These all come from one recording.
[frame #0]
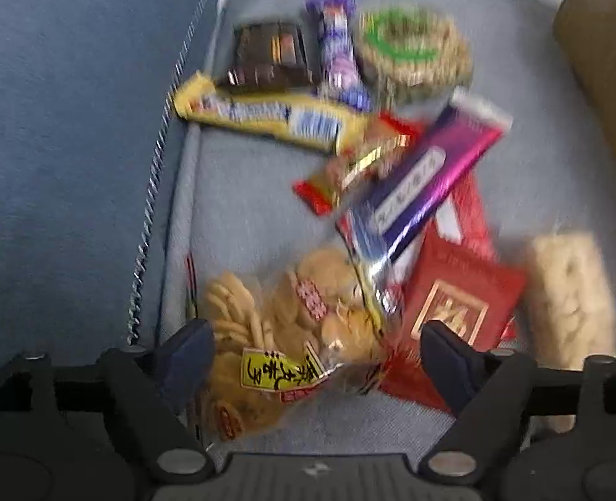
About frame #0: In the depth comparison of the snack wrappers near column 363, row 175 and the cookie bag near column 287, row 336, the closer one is the cookie bag.
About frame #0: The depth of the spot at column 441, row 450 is 6.5 cm.
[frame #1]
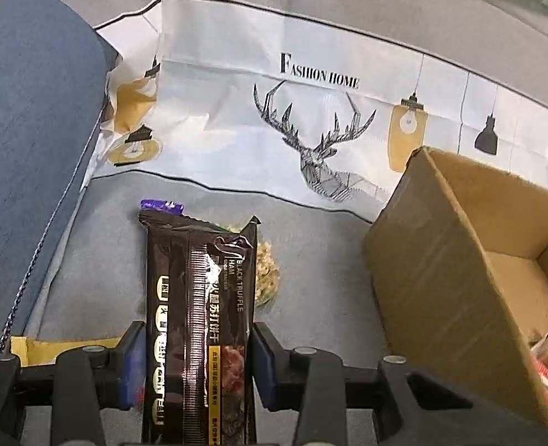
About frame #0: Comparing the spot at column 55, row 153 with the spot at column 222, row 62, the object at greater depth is the spot at column 222, row 62.
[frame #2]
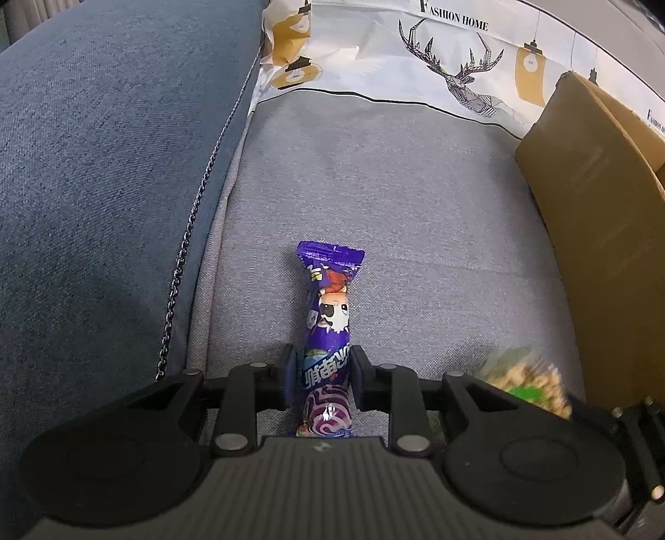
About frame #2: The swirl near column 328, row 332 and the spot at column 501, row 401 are 9.2 cm apart.
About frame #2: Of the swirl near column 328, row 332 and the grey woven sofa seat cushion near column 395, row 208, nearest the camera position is the swirl.
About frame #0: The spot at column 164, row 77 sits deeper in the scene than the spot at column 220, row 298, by 4.5 cm.
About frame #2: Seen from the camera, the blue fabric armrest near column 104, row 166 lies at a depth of 8.3 cm.
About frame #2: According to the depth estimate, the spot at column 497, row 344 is 18.4 cm from the camera.
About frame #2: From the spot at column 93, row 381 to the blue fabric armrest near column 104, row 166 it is 7.3 cm.
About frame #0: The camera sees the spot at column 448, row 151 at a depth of 23.1 cm.
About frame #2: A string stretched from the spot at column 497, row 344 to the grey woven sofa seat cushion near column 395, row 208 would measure 12.6 cm.
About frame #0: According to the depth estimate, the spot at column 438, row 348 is 12.1 cm from the camera.
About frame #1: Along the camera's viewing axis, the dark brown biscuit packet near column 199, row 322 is 13.9 cm out.
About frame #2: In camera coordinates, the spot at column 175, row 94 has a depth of 12.3 cm.
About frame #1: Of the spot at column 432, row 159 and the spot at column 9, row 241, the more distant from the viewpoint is the spot at column 432, row 159.
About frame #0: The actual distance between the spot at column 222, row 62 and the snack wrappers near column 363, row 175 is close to 15.0 cm.
